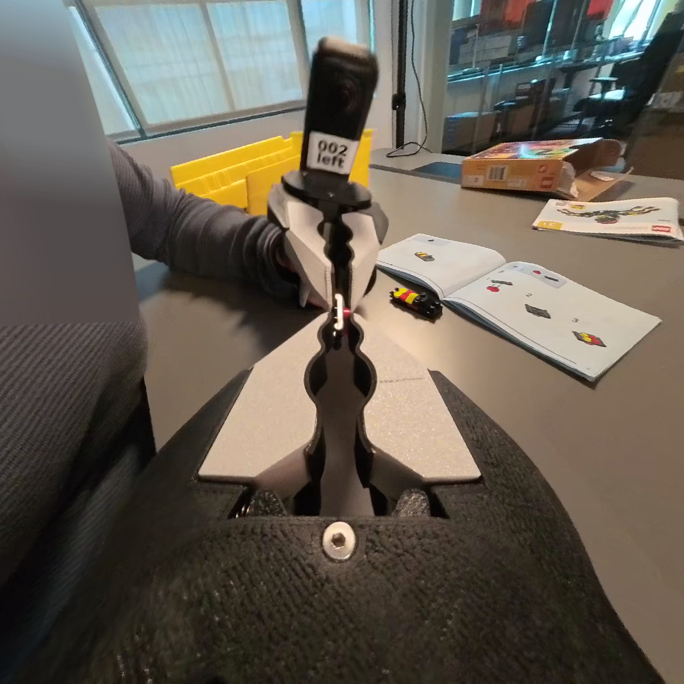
### Can you tell how far the surface at column 431, row 120 is from the camera? Answer in a sentence.
I'd estimate 10.2 feet.

### Looking at this photo, what's the depth of the opened orange cardboard box @ column 525, row 164? Tell me briefly.
Somewhere near 1.4 feet.

### From where this photo was taken, how far away is the grey tabletop @ column 542, row 413? Tell me briefly.
0.6 feet.

### How far away does the surface at column 548, row 172 sit from the point where this was shot? Answer in a sentence.
I'd say 1.4 feet.

### Compare the open instruction booklet @ column 518, row 299 with the surface at column 457, row 1: which one is closer to the camera? Answer in a sentence.
The open instruction booklet @ column 518, row 299 is nearer the lens.

### From where this photo was taken, how far away is the surface at column 504, row 0? Tell me briefly.
Close to 9.0 feet.

### What's the depth to the surface at column 166, row 154? Tell me briefly.
7.5 feet.

### Please determine how far apart the surface at column 457, row 1 and the surface at column 548, row 172 are. Tell me briefly.
Around 13.9 feet.

